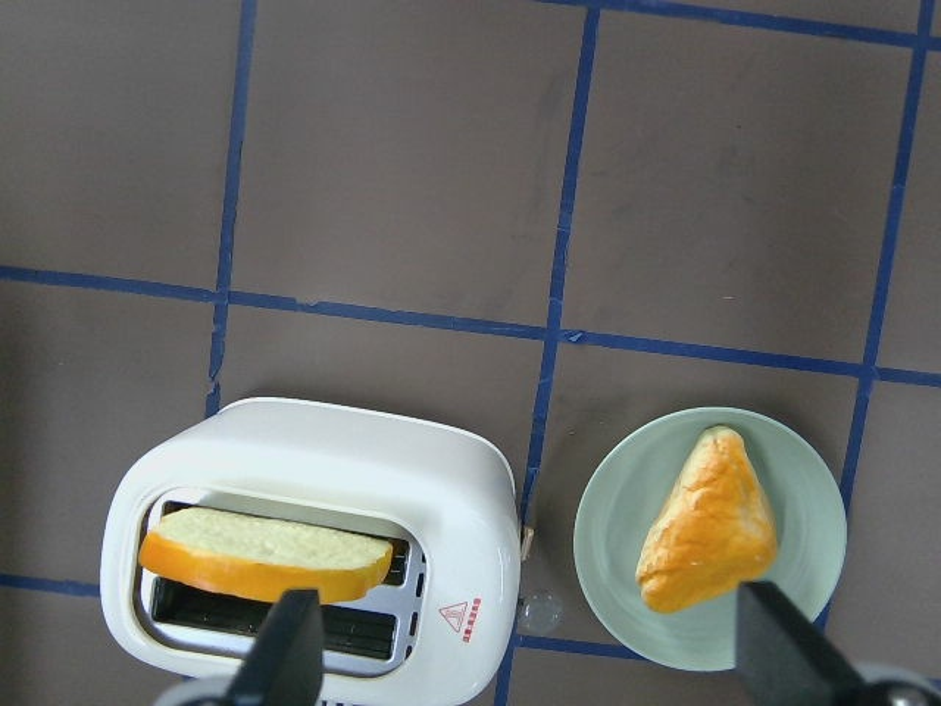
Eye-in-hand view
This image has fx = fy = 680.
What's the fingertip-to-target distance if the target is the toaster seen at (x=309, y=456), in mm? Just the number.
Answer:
235
